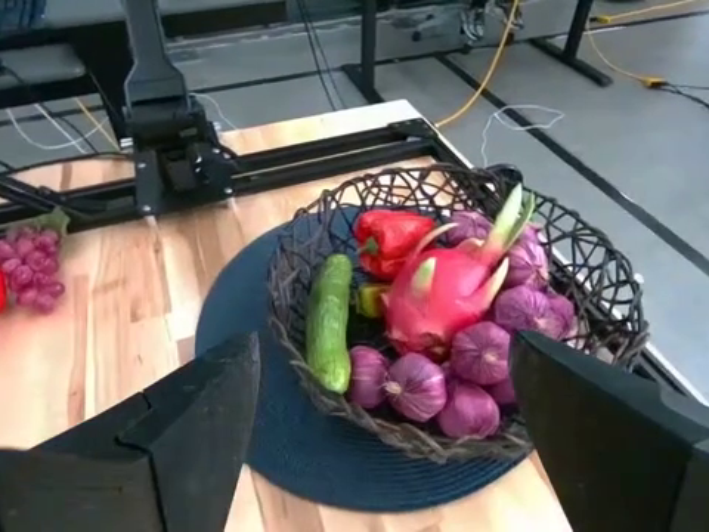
I'd like to know which is nearer the camera: the red fruit at pixel [389, 238] or the pink dragon fruit at pixel [443, 293]. Tell me briefly. Answer: The pink dragon fruit is in front.
The point at [640, 201]: less than 93 centimetres from camera? Answer: No
In this picture, how far from the camera is the green cucumber at pixel [330, 316]? Tell me briefly. Answer: Roughly 38.9 centimetres.
If I'm looking through this camera, how far away is the point at [675, 277]? Tell me briefly. Answer: The point at [675, 277] sits about 172.9 centimetres away.
Out of the point at [76, 316] and the point at [665, 92], which one is the farther away? Tell me briefly. Answer: It's the point at [665, 92].
Are the camera and the point at [368, 272] separated by more than 40 centimetres? Answer: Yes
How distant is the pink dragon fruit at pixel [443, 293] from the green cucumber at pixel [330, 316]? Tell me briefly. Answer: Around 9.4 centimetres.
